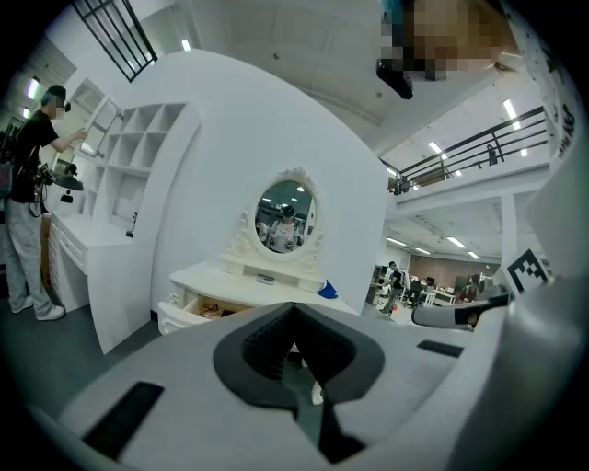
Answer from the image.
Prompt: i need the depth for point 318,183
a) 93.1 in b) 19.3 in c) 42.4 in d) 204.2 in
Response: c

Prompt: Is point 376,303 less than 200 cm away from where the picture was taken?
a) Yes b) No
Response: b

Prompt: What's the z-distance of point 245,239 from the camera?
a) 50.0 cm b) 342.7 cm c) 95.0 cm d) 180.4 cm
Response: c

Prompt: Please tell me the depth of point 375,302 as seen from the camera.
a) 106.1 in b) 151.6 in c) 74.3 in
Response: b

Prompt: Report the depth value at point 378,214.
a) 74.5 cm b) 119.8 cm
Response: b

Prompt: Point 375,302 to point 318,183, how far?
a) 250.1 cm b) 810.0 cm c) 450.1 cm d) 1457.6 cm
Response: c

